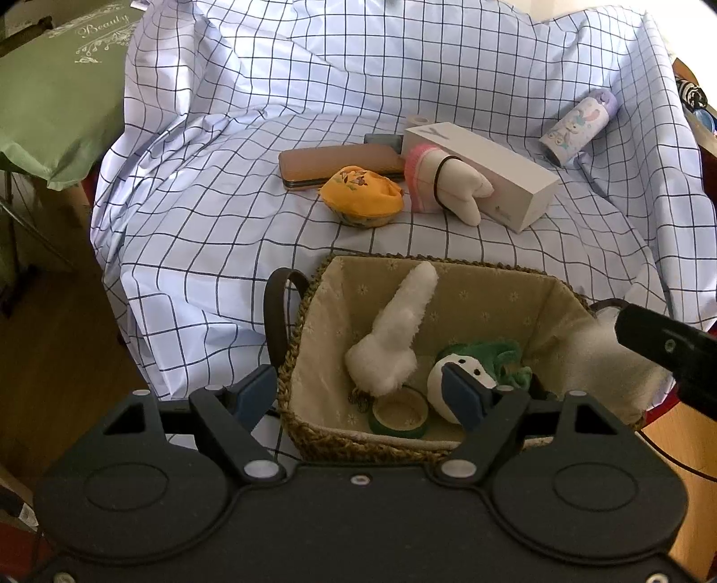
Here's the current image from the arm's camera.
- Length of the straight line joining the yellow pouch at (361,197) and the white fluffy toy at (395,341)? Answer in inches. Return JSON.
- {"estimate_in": 5.0}
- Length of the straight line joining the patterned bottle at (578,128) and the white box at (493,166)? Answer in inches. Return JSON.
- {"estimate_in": 11.1}
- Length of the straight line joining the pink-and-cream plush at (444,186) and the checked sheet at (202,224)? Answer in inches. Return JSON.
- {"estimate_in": 9.7}
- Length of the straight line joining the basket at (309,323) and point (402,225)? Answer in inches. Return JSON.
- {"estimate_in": 5.6}
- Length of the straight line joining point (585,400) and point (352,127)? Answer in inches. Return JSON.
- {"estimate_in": 20.3}
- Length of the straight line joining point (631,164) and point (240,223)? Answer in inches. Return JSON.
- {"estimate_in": 22.3}
